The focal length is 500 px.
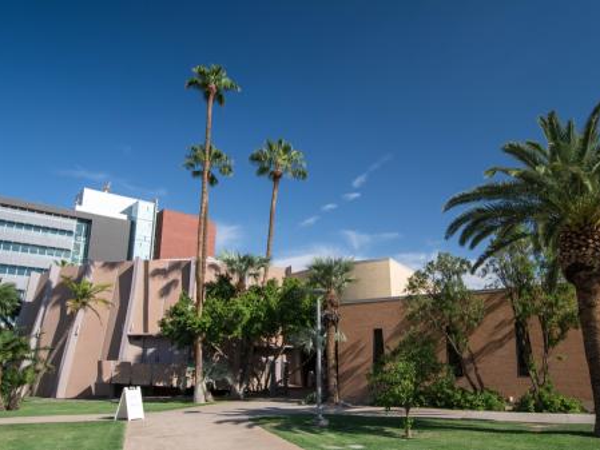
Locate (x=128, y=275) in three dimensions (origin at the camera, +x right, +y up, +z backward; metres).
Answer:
(-14.63, -4.37, -43.43)

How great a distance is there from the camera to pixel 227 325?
31663 millimetres

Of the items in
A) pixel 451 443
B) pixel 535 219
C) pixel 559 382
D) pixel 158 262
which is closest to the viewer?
pixel 451 443

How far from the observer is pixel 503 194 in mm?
16422

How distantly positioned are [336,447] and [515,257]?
14.8 meters

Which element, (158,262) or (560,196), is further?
(158,262)

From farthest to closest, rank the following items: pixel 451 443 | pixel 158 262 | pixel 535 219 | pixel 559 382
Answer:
pixel 158 262 > pixel 559 382 > pixel 535 219 > pixel 451 443

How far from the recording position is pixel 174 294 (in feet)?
137

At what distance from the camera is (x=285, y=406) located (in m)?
26.3

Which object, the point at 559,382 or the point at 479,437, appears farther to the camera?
the point at 559,382

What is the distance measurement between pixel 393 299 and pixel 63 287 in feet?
104

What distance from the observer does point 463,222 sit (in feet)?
58.7

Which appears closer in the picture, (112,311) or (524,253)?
(524,253)

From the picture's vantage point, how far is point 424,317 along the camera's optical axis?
2603 cm

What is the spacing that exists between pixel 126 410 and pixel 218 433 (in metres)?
5.81

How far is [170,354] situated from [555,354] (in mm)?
28444

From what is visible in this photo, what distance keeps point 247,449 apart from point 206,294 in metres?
23.6

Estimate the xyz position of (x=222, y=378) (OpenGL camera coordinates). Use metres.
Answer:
(-5.11, -10.20, -33.20)

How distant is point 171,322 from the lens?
33.6 meters

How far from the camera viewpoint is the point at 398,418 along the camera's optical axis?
20092mm

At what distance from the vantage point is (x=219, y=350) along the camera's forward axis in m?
34.0

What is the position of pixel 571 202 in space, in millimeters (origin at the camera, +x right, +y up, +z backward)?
(8569, 715, -15173)

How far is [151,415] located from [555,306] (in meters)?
18.6
